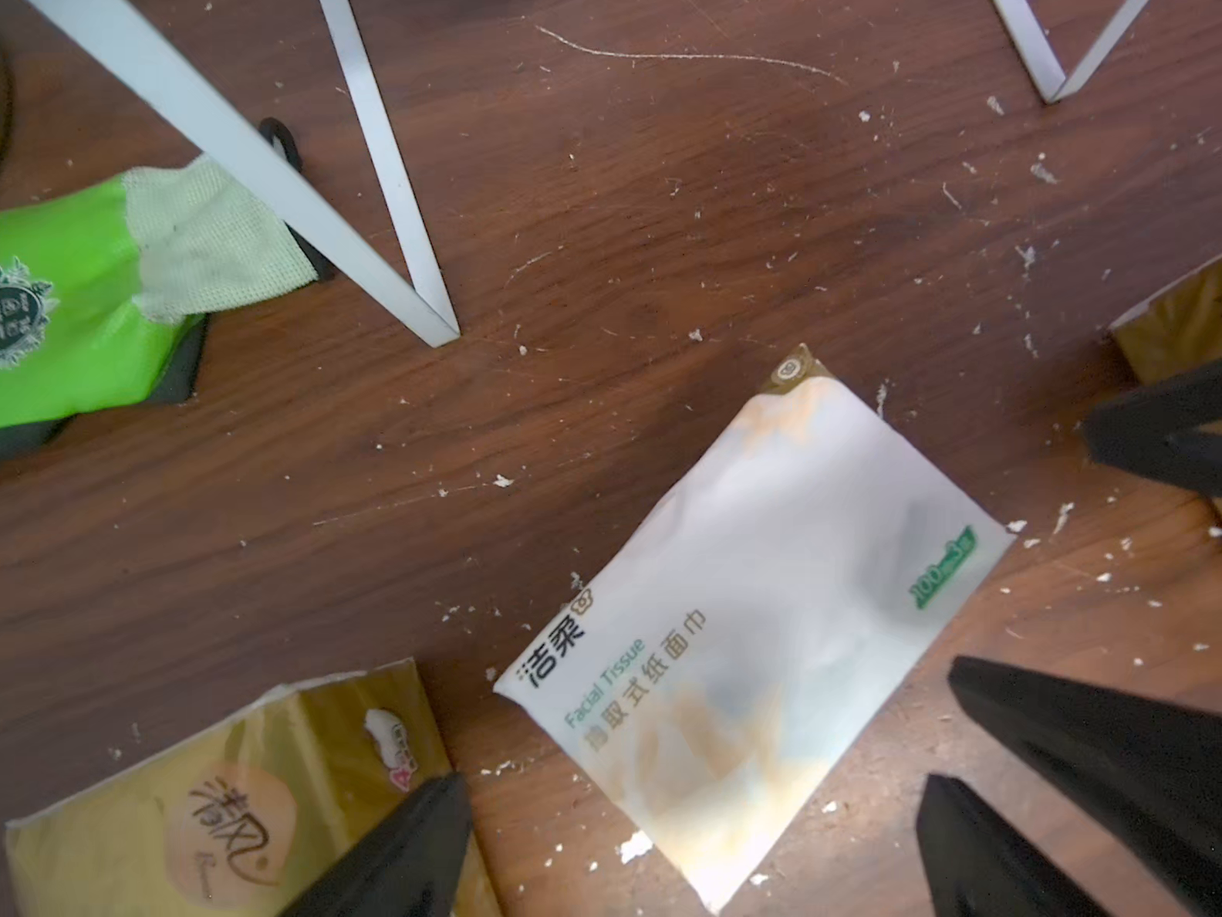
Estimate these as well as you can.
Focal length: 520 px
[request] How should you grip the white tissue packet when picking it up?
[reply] Gently, without crushing it.
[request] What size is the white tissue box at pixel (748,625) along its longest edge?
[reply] The true length of the white tissue box at pixel (748,625), not its pixel size, is 0.125 m.
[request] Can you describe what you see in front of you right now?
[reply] I'm looking down at a dark reddish-brown wood-grain surface scattered with small pale flakes and scratches. A white packet of facial tissues lies near the middle, with a gold packet at the lower left, part of another gold item at the right edge and a bright green item with a pale mesh section at the left. Thin white angled strips reach in from the top, and black gripper parts show along the bottom and right.
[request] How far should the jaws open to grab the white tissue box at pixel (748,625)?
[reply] The width across the white tissue box at pixel (748,625) works out to 0.081 m.
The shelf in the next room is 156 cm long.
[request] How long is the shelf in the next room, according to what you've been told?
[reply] 156 cm
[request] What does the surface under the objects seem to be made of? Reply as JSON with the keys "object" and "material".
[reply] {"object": "surface", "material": "wood or wood-look laminate"}
